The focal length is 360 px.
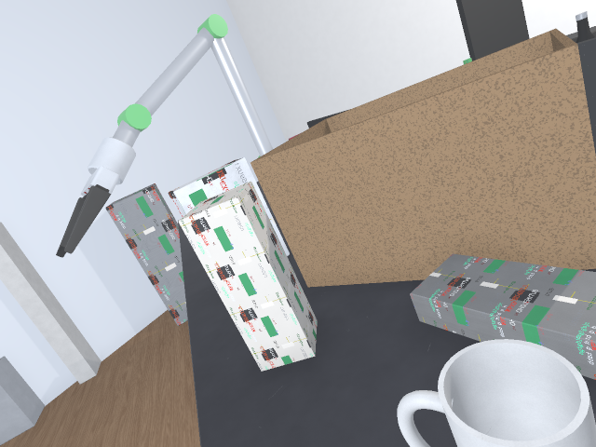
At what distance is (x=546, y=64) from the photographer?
1.021 feet

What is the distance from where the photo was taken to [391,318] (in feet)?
1.404

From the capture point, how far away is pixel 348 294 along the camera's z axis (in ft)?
1.684

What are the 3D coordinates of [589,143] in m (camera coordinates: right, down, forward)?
(0.263, -0.072, 0.322)

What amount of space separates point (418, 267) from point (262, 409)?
25.5 cm

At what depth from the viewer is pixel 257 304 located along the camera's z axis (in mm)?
402

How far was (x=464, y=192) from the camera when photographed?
0.395 meters

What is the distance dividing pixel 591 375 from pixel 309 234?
0.345 metres

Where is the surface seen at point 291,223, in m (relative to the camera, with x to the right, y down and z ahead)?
(-0.009, -0.001, 0.536)

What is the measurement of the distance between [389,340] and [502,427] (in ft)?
0.556

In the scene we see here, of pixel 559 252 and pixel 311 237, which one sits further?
pixel 311 237

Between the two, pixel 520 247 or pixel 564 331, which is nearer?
pixel 564 331

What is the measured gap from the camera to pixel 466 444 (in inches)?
6.86

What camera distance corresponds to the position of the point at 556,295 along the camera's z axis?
304mm

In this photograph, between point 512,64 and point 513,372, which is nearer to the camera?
point 513,372

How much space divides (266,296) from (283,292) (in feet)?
0.064

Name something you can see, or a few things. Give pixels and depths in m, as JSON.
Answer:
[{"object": "box", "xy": [252, 276], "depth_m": 0.390}]

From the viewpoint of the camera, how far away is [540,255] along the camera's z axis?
1.271 feet
